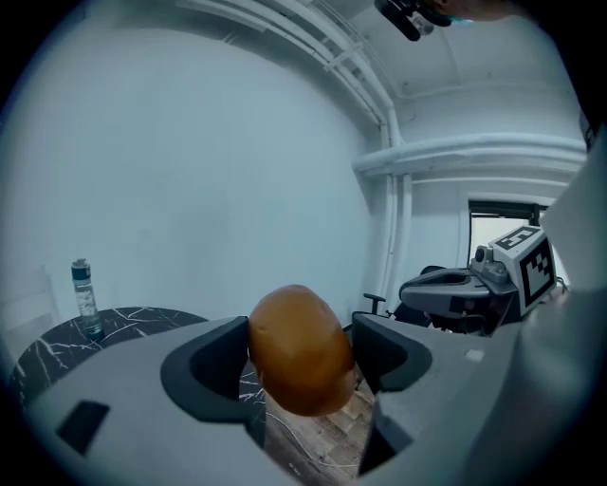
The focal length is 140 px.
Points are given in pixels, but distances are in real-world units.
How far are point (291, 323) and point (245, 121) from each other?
43.50 inches

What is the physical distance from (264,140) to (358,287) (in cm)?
180.9

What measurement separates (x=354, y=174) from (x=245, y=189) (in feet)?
4.124

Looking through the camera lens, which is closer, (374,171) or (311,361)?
(311,361)

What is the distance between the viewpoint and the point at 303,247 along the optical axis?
108.7 cm

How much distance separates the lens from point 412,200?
138.2 centimetres

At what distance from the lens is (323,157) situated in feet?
3.841

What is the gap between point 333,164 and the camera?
1254 millimetres

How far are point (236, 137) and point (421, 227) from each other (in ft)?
6.089

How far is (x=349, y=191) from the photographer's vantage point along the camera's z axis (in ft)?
4.724

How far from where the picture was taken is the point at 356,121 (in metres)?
1.506

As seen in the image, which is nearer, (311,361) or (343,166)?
(311,361)

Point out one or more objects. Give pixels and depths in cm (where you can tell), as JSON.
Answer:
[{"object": "round golden-brown bread roll", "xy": [299, 350], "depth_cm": 6.6}, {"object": "water bottle", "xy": [83, 300]}]

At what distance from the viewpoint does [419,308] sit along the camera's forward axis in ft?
0.423

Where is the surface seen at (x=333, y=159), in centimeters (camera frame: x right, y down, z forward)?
(29.1, -80.6, 125.3)

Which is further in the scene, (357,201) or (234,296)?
(357,201)

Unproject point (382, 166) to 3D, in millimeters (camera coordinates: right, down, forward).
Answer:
(856, -829, 1321)

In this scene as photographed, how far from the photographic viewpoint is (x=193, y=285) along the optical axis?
2.071ft
